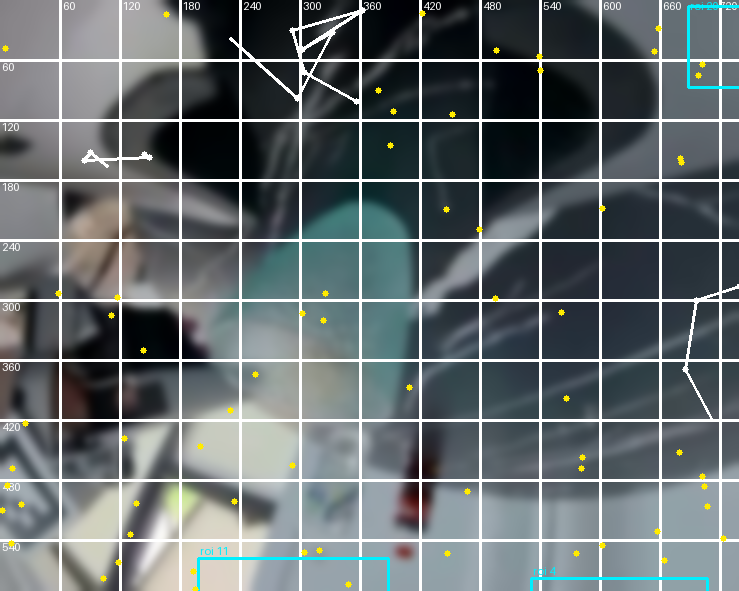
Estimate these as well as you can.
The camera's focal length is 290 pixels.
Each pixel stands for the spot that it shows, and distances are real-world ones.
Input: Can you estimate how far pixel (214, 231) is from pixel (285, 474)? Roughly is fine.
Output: 126 centimetres
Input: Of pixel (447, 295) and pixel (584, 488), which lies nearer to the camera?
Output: pixel (447, 295)
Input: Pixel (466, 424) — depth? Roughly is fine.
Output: 30 centimetres
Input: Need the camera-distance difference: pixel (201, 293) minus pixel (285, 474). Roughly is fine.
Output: -85 centimetres
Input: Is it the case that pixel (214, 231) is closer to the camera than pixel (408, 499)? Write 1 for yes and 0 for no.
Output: 1
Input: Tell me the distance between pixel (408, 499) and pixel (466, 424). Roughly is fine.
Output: 21 centimetres
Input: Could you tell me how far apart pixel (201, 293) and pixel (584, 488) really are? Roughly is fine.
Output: 63 centimetres
